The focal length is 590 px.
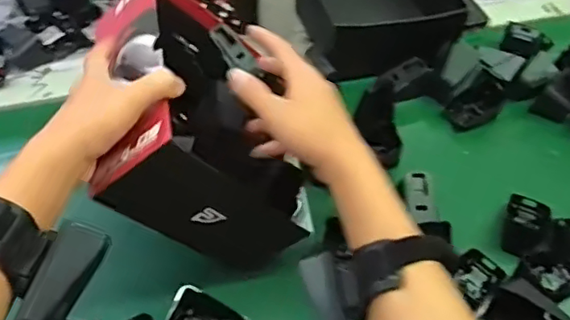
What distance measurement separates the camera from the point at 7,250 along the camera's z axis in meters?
0.364

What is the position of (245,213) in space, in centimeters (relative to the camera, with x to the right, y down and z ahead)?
(-3.6, 4.9, 54.0)

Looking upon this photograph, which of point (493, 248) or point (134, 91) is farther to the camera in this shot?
point (493, 248)

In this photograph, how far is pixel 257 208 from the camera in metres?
0.539

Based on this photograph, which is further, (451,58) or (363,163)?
(451,58)

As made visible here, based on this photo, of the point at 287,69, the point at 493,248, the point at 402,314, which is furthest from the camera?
the point at 493,248

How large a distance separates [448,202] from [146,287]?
1.148 feet

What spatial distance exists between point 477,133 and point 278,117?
0.351m

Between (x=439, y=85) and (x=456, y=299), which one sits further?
(x=439, y=85)

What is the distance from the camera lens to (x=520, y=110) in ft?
2.442

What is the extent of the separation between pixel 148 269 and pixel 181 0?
295mm

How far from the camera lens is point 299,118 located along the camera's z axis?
0.467 metres

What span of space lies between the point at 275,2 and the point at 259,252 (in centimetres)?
33.9

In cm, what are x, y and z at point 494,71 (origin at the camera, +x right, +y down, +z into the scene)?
(26.1, -11.1, 73.1)

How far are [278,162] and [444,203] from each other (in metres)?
0.232

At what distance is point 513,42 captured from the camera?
762 mm

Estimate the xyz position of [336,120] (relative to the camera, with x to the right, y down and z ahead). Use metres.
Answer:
(0.041, -0.032, 0.465)

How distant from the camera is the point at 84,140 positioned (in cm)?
42.8

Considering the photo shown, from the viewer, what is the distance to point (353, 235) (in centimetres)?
42.1

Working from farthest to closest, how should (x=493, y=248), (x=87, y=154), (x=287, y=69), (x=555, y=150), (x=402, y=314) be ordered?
1. (x=555, y=150)
2. (x=493, y=248)
3. (x=287, y=69)
4. (x=87, y=154)
5. (x=402, y=314)

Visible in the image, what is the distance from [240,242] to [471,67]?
0.380m

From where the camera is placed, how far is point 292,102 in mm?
475

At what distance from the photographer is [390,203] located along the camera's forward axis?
42.7cm
